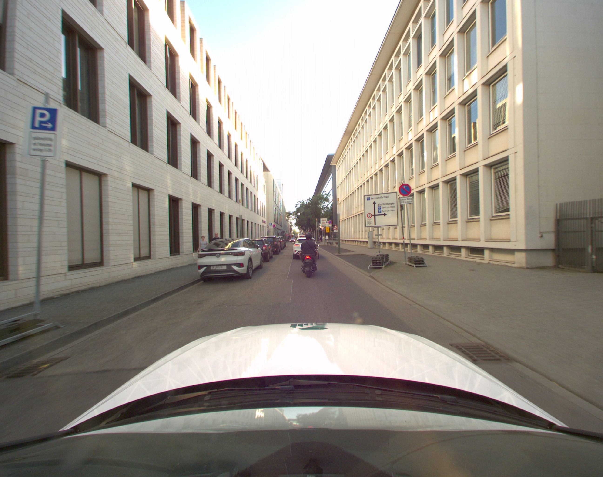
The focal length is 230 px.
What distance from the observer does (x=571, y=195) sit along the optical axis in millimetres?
7556

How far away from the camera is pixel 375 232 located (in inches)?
869

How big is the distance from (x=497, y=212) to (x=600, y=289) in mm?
4808

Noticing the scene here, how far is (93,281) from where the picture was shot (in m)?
6.90

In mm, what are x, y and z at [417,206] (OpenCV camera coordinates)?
(7060, -1907, 14265)

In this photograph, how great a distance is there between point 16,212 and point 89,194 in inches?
83.8

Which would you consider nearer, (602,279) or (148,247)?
(602,279)

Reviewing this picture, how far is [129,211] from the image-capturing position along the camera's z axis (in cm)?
843

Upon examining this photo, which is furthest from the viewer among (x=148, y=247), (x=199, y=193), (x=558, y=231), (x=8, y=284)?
(x=199, y=193)

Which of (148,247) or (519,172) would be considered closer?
(519,172)

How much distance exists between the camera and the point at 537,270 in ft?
23.8

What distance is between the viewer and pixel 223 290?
6.87 m

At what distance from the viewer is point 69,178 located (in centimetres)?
645

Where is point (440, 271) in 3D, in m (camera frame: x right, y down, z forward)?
(4.93, 1.24, 8.27)

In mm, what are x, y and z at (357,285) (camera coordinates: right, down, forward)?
(1653, 1522, 7193)

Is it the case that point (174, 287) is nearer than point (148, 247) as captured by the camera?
Yes

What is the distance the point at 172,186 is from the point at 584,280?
1535 centimetres

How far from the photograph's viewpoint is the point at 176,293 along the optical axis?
22.2 ft

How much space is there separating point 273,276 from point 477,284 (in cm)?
657

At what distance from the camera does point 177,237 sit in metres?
12.2

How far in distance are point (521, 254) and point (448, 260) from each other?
9.46 ft

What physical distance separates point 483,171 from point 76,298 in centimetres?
1400

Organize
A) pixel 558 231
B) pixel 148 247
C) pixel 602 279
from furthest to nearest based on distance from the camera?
1. pixel 148 247
2. pixel 558 231
3. pixel 602 279
